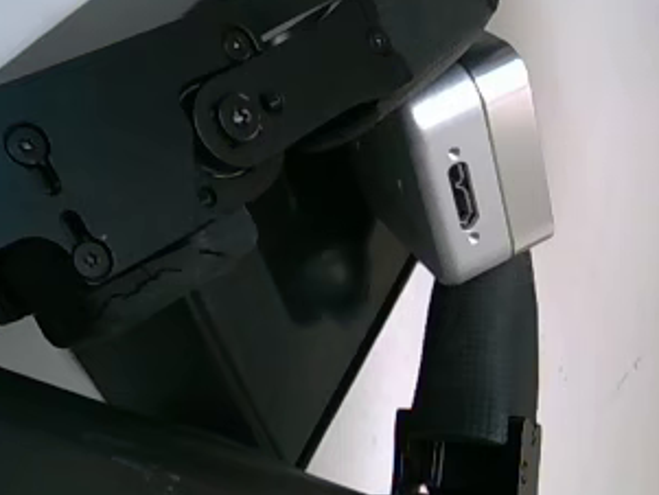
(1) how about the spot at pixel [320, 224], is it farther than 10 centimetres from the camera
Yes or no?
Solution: Yes.
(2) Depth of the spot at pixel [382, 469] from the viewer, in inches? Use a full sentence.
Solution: Along the camera's viewing axis, the spot at pixel [382, 469] is 11.0 inches out.
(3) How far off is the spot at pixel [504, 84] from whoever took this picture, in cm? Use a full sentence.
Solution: The camera sees the spot at pixel [504, 84] at a depth of 13.1 centimetres.
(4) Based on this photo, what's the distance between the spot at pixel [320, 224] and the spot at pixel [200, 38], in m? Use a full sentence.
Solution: Measured in 3D, the distance from the spot at pixel [320, 224] to the spot at pixel [200, 38] is 0.083 metres.
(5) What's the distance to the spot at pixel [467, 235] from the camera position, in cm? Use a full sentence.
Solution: The distance from the camera to the spot at pixel [467, 235] is 13.8 centimetres.
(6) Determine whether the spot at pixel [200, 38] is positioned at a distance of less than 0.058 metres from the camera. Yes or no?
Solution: No.
